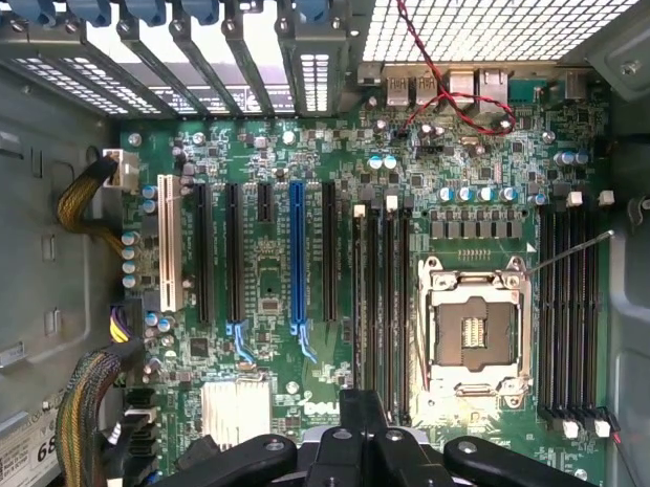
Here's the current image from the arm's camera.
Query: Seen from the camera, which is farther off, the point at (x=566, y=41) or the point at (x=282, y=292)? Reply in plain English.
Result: Looks like the point at (x=282, y=292).
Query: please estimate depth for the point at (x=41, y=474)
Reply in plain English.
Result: About 8.1 inches from the camera.
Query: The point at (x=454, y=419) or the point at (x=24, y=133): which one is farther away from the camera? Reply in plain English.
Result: Looks like the point at (x=454, y=419).
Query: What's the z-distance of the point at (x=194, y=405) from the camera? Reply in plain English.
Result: It's 10.8 inches away.
